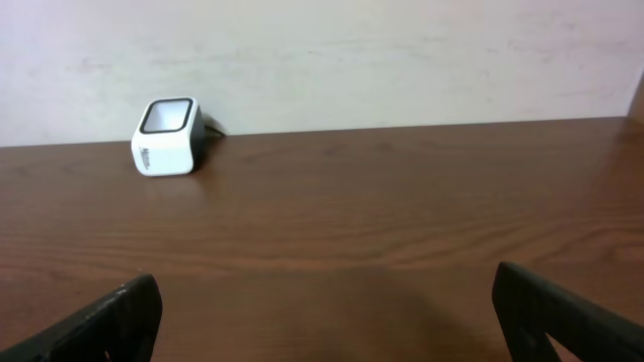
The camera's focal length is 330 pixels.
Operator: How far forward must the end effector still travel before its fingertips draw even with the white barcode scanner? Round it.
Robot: 0.38 m
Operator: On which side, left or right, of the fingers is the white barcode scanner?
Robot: Left
